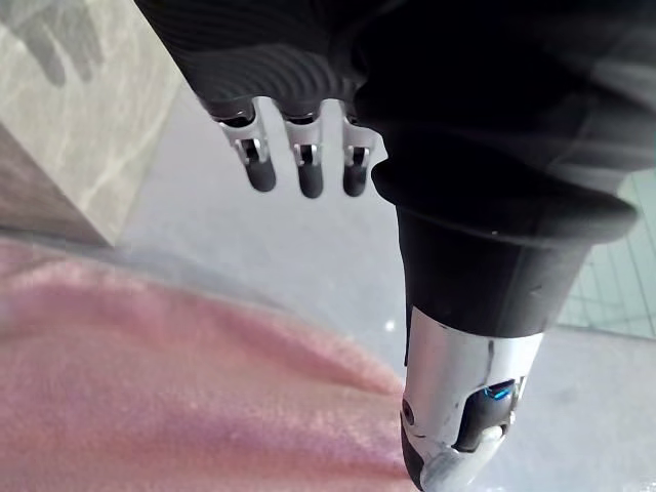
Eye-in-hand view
Q: 0.03 meters: is the surface at (x=298, y=82) farther than that from the camera?
A: yes
Q: Distance of the surface at (x=578, y=21) from the lens?
A: approximately 0.036 meters
Q: i need the depth for the surface at (x=291, y=137)
A: approximately 0.148 meters
Q: i need the depth for the surface at (x=461, y=290)
A: approximately 0.062 meters
